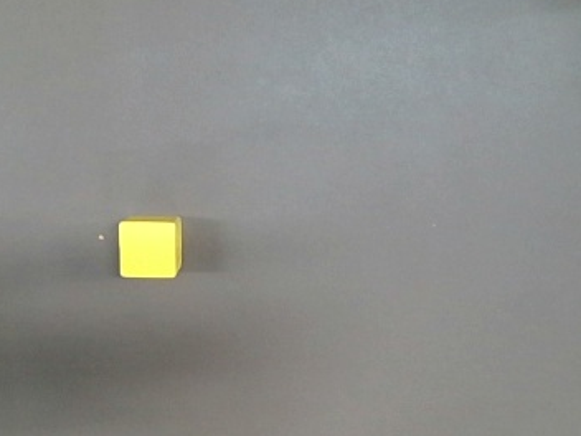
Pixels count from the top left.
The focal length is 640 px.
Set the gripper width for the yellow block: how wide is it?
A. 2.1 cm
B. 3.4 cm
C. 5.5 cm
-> C
